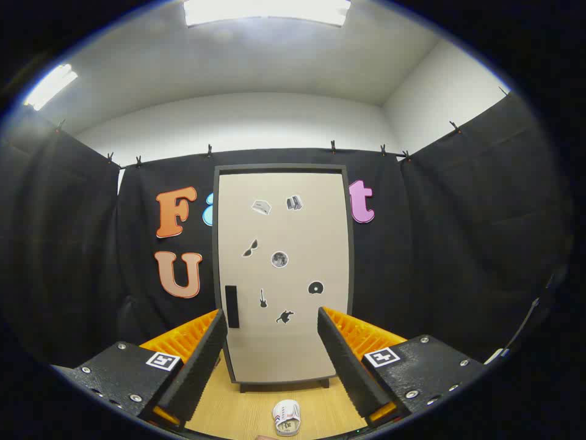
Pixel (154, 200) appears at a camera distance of 970 millimeters.
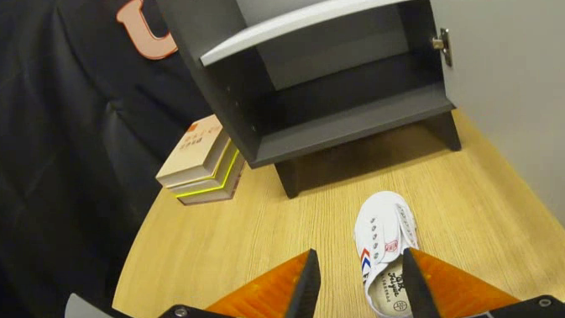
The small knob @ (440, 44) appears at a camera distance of 273 millimeters.
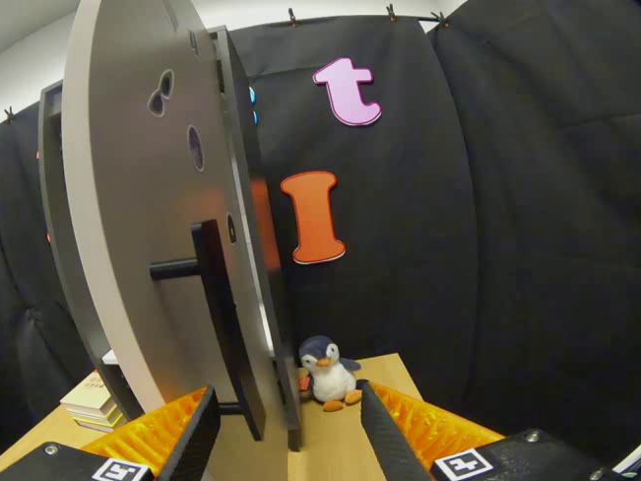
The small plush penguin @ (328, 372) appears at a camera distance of 695 millimeters.
